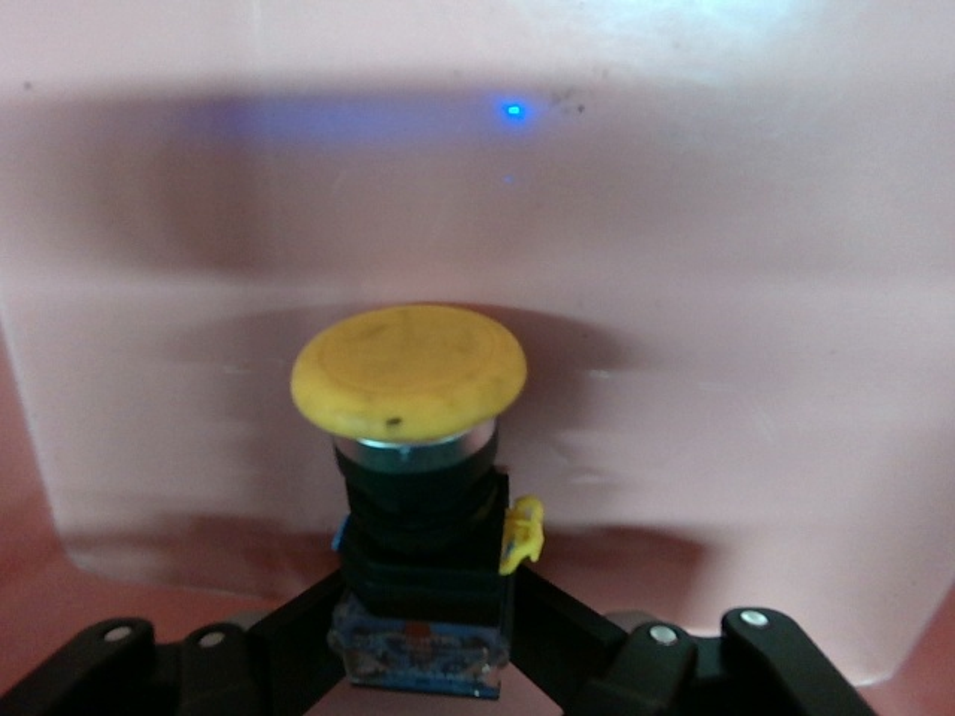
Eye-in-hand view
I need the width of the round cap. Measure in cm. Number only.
3.9
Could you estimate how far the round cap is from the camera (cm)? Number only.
9.4
